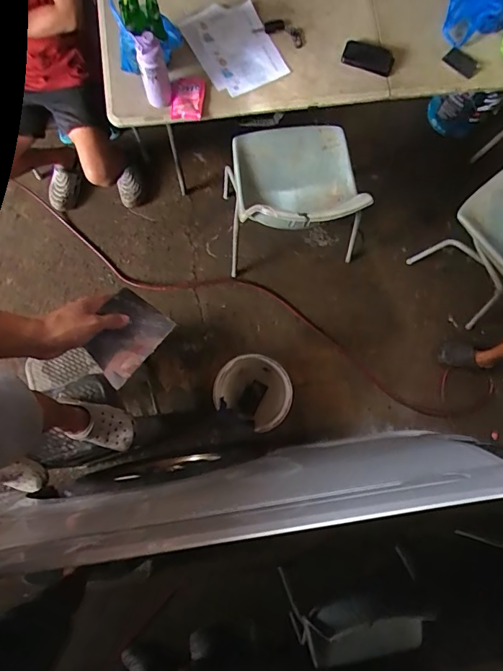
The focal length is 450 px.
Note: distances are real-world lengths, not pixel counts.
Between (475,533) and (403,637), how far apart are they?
0.297 m

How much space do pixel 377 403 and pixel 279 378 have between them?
1.730 feet

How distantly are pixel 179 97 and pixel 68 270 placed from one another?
39.44 inches

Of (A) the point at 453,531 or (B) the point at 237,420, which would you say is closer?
(A) the point at 453,531

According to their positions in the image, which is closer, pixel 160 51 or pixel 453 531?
pixel 453 531

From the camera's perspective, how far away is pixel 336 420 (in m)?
2.014

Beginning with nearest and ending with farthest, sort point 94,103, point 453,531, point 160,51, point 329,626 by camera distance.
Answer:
point 329,626 → point 453,531 → point 160,51 → point 94,103

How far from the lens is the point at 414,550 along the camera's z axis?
3.645 feet

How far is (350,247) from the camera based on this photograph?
79.16 inches

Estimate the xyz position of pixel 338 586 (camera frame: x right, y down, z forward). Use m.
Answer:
(0.189, 0.546, 0.977)

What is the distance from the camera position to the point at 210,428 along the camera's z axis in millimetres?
1922

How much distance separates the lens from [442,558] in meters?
1.077

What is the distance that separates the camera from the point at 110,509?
3.847 ft

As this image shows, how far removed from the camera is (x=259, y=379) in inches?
72.18

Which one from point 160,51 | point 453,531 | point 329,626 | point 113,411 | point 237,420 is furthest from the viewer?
point 237,420

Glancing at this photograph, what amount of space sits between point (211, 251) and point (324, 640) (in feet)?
5.057

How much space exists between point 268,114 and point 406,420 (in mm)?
1377

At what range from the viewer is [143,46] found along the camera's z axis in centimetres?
117.5

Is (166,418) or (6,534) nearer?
(6,534)

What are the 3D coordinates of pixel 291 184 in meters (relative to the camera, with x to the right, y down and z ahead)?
(0.153, -0.578, 1.715)

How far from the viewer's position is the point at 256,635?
104.0 centimetres

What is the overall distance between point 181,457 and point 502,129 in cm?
200.5

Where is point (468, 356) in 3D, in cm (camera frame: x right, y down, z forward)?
(98.4, 9.3, 203.5)
